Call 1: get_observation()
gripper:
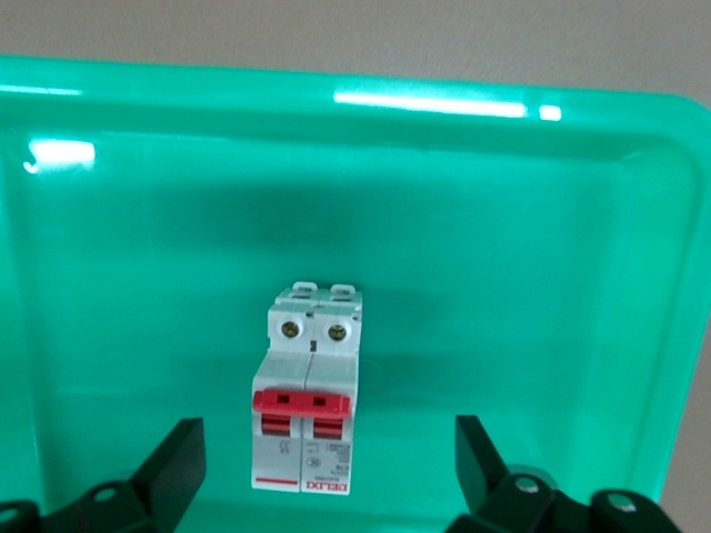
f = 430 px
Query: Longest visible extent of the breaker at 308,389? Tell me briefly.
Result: About 8.7 cm, I think.
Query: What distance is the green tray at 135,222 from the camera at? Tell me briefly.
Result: I'd say 19.7 cm.
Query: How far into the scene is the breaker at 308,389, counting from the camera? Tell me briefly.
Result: I'd say 14.6 cm.
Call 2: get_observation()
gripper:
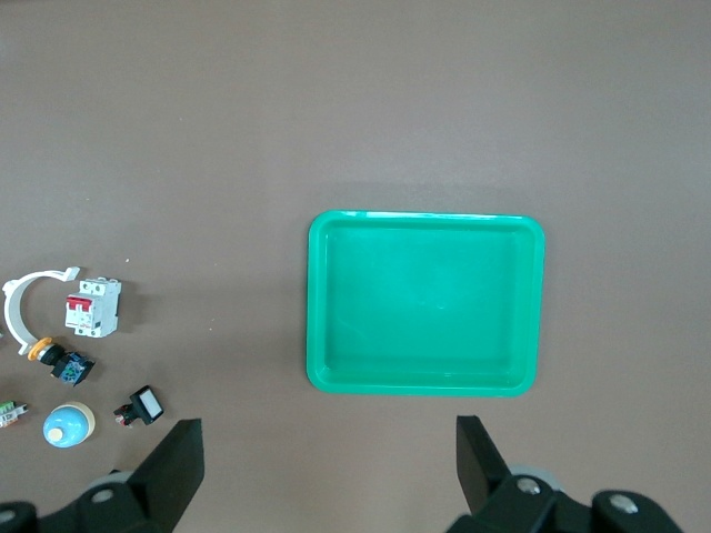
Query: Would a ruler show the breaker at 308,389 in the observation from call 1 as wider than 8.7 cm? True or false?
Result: False.
